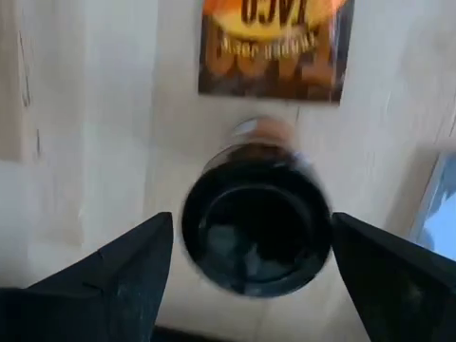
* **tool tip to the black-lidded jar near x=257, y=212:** 1.2 cm.
